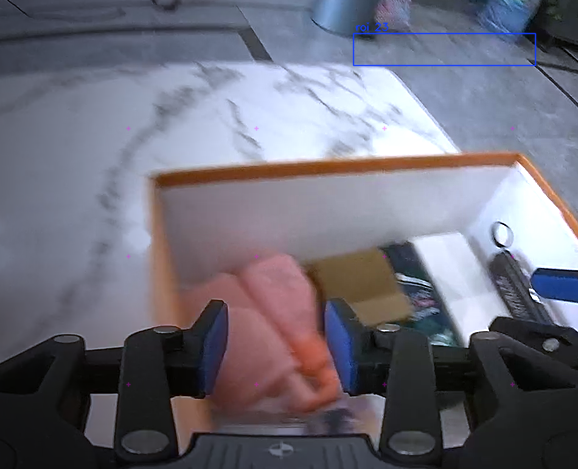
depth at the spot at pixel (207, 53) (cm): 132.5
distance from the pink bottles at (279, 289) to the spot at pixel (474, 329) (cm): 15.5
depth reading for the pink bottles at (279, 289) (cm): 29.2
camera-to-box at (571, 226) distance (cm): 30.3
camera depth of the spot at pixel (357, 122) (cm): 51.4
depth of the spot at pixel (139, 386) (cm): 7.9
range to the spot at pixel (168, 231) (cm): 25.9
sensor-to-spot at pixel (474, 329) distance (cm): 32.1
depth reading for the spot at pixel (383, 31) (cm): 175.6
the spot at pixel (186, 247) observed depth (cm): 27.6
